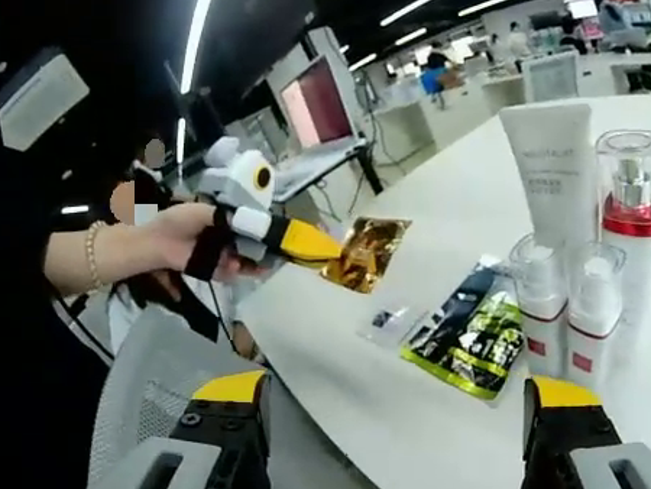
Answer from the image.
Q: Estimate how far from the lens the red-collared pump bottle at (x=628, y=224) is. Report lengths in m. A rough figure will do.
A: 0.10 m.
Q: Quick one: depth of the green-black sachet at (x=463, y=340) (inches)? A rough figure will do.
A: The green-black sachet at (x=463, y=340) sits about 10 in away.
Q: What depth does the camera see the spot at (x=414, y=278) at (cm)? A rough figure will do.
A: About 38 cm from the camera.
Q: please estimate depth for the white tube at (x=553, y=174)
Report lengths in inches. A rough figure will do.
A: Estimated at 5 in.
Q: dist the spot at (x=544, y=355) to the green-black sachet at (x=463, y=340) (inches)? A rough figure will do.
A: Somewhere around 4 in.
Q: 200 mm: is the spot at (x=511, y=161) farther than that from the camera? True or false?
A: True
